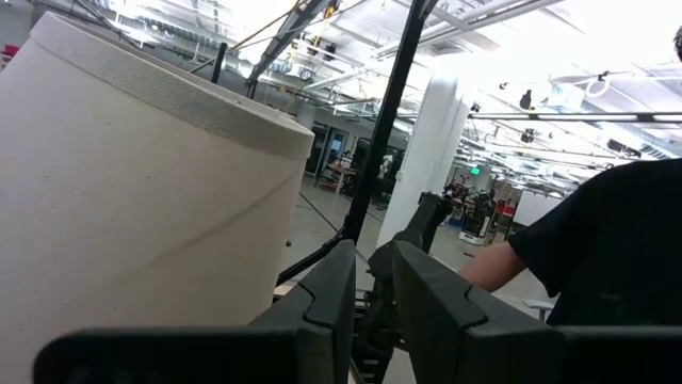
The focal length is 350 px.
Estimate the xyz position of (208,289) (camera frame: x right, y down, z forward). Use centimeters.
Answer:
(-7.1, 4.9, 18.1)

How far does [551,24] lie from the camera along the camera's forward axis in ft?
9.406

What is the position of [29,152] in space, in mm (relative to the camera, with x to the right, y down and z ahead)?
(-127, -18, 137)

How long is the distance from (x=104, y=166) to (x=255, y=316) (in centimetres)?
13.3

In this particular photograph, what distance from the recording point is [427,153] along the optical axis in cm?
350.2

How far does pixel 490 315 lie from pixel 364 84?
4976 millimetres

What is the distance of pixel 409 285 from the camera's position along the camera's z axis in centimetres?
8.4

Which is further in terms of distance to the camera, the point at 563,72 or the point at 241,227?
the point at 563,72

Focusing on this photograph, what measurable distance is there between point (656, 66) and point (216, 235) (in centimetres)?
411.0

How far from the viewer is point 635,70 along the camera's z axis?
307.6 cm

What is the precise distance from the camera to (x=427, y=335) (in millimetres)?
73

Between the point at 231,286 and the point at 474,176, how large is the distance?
4952mm

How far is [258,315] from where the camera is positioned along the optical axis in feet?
0.761

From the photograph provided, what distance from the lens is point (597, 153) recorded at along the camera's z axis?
4.250 meters

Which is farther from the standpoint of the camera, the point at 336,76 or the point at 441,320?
the point at 336,76

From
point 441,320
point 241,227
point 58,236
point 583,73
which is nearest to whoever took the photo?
point 441,320

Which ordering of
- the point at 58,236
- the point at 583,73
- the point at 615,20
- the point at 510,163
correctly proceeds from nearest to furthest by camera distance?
the point at 58,236 < the point at 615,20 < the point at 583,73 < the point at 510,163

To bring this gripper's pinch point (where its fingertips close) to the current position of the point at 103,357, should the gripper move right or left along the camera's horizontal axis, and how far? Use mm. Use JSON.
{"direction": "left", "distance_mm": 35}

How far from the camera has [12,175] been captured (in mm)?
139

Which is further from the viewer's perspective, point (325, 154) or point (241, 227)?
point (325, 154)

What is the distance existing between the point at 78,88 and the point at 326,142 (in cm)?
482.9

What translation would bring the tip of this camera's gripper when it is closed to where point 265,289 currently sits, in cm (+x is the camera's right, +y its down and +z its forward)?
(-6.2, 4.4, 12.0)

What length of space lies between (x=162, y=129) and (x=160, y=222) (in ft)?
0.137

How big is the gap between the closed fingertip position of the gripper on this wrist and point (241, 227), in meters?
0.098

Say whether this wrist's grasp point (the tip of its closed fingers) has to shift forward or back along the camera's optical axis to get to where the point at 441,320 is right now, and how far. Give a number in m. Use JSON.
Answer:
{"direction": "back", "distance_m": 0.044}

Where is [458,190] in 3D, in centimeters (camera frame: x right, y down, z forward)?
(161.2, -7.2, 484.1)

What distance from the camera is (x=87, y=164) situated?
13.9 centimetres
